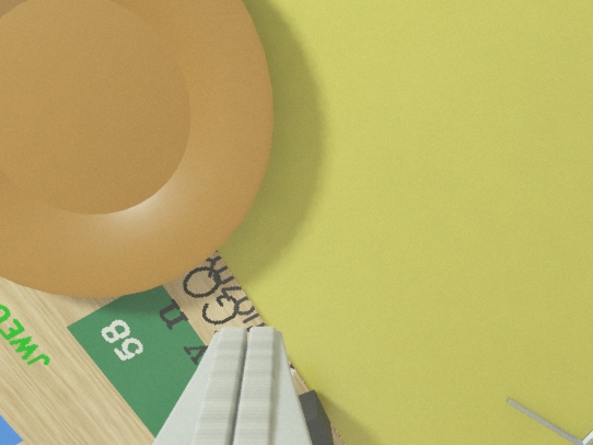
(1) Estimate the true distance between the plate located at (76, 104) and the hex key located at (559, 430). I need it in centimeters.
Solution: 31 centimeters or so.
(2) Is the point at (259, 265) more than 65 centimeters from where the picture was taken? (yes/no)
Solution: No.
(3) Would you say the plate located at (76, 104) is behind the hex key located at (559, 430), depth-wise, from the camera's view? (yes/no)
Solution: No.
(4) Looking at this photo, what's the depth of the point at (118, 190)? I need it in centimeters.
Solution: That's 24 centimeters.
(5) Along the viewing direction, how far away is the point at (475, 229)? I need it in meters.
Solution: It's about 0.26 meters away.
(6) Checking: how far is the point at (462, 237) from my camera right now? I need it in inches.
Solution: About 10 inches.
